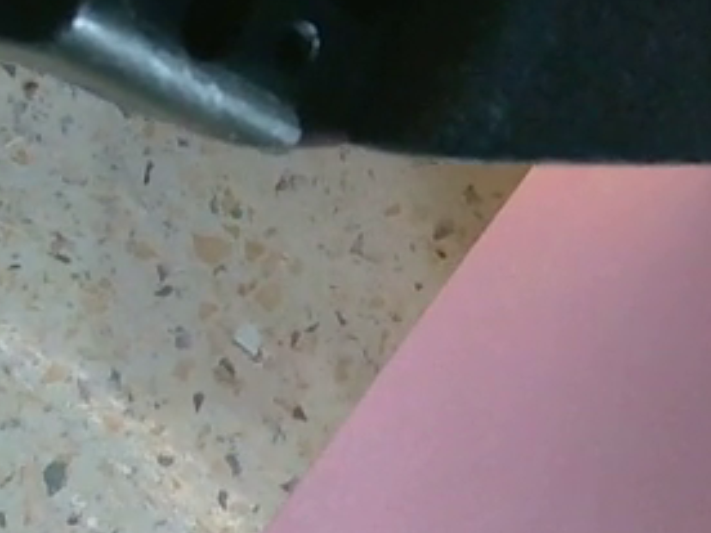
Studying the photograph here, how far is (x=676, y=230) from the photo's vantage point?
12.7 cm

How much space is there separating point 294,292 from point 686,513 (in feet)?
0.195

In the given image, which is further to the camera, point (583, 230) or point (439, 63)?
point (583, 230)

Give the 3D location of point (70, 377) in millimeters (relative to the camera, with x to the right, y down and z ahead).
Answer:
(-41, 16, 146)

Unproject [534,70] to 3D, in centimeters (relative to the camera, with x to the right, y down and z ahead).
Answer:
(1.1, -1.2, 6.1)

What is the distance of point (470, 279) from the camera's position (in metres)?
0.133

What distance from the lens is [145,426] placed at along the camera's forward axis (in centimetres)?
14.4

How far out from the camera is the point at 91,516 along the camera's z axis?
14.6 cm

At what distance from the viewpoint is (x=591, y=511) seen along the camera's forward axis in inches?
5.10

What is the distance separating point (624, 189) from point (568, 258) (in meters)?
0.011

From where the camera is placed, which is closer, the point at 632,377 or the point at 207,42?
the point at 207,42

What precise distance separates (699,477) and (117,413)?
81 mm

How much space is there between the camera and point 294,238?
0.139 metres

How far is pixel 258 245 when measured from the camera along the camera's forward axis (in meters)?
0.140

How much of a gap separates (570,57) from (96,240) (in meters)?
0.097

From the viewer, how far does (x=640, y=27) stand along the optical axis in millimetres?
65

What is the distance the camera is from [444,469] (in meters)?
0.134

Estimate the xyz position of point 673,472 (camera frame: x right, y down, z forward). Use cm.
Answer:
(4.1, 2.7, 12.7)

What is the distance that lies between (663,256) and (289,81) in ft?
0.257
